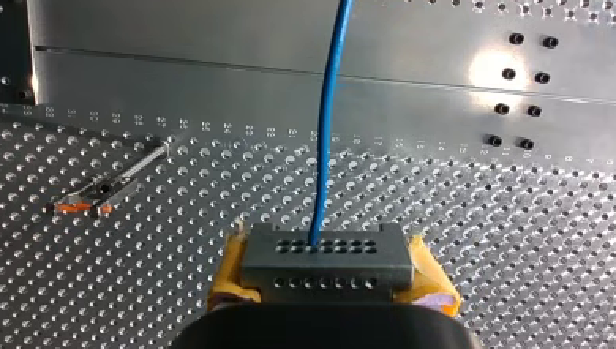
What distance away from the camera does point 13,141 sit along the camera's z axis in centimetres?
44.6

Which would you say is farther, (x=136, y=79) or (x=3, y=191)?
(x=3, y=191)

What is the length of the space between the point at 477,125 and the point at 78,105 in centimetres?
36.2

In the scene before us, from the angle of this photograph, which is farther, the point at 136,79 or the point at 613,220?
the point at 613,220

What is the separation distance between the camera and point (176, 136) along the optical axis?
0.44 meters

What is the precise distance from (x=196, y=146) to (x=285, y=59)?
0.375 ft

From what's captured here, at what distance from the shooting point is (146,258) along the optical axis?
1.565ft

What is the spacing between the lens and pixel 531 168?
445 mm

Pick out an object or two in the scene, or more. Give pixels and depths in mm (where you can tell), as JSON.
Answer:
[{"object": "orange-tipped clip", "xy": [92, 196], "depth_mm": 316}, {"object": "blue cable", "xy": [327, 125]}, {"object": "connector", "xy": [326, 255]}]

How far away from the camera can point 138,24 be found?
41.5 cm

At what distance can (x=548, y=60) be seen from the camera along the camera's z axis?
1.368ft

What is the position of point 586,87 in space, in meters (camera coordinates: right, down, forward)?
(0.249, -0.078, 0.423)

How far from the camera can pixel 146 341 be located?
50.5cm

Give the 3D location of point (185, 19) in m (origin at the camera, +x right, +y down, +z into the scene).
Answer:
(-0.104, -0.132, 0.413)

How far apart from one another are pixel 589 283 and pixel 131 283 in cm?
46.6

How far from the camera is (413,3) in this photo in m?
0.41

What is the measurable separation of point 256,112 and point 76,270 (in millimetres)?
244
